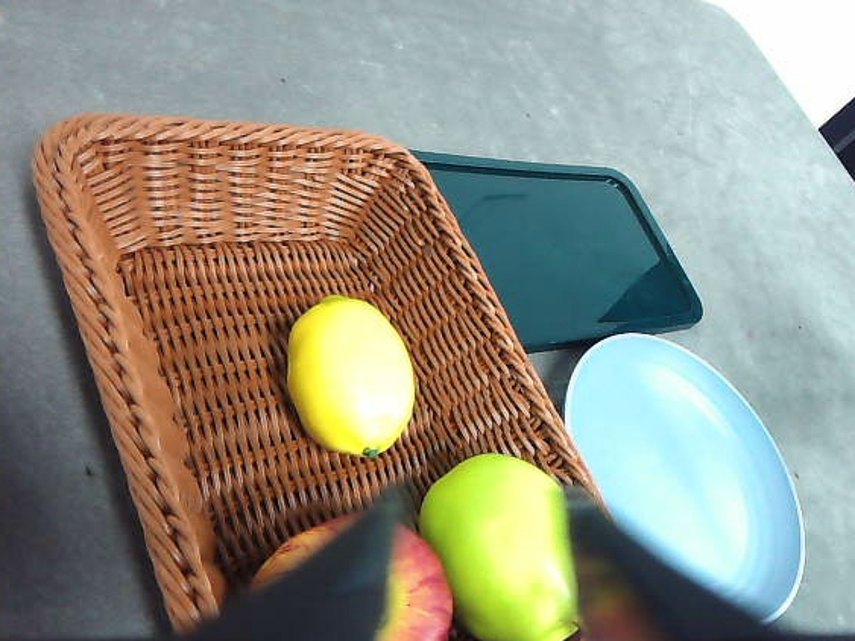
Prompt: How far is the yellow lemon at 350,375 from the end effector fingertips? Reply in plain English.
Response: The gap between the jaw tips and the yellow lemon at 350,375 is about 17.7 centimeters.

Prompt: how far should the hand go to the side and up or down to be in front of the green apple at 503,552
Reply in plain English.
Response: The gripper is lined up with the green apple at 503,552 once it moves 0.8 centimeters to the right and 9.4 centimeters down.

Prompt: To reach the red apple at 412,606, how far do I go left or right, up or down, forward or back? Reply in plain English.
Response: The three-part move needed to put the fingertips on the red apple at 412,606 is 2.5 centimeters to the left, 9.4 centimeters down and 8.4 centimeters forward.

Prompt: I want to know the distance between the gripper fingertips and the empty light-blue plate at 685,470. Reply in plain English.
Response: The Euclidean distance from the gripper fingertips to the empty light-blue plate at 685,470 is 37.4 centimeters.

